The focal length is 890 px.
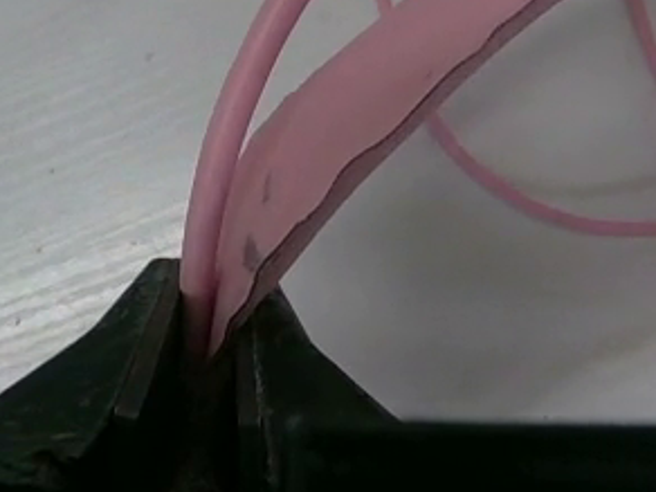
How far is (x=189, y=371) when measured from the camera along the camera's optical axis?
120 mm

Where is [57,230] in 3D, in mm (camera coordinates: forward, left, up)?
(264, 83, 5)

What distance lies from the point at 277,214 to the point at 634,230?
183 millimetres

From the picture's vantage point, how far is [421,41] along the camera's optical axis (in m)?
0.117

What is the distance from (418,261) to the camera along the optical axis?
0.270 meters

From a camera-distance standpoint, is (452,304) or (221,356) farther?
(452,304)

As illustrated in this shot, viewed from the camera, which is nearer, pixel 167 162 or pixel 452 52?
pixel 452 52

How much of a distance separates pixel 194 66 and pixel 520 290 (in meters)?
0.120

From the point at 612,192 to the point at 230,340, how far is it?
0.186 m

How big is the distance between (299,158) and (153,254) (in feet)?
0.504

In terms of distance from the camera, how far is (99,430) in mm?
79

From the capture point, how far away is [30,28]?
264 mm

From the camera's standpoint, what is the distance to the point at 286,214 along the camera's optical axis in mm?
118

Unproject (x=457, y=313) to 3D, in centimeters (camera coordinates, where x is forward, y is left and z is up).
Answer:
(27.1, -3.8, -2.0)

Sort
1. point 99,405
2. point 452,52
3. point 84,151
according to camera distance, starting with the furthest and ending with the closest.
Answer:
1. point 84,151
2. point 452,52
3. point 99,405

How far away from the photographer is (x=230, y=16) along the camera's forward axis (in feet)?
0.877

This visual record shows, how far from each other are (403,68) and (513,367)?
0.172 metres

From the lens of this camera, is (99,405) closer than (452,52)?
Yes

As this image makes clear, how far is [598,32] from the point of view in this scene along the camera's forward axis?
10.80 inches

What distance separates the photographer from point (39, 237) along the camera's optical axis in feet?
0.864

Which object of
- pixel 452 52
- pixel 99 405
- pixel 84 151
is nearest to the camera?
pixel 99 405

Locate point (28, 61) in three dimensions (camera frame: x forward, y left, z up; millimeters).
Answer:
(264, 93, 57)

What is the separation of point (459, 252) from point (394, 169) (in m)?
0.032
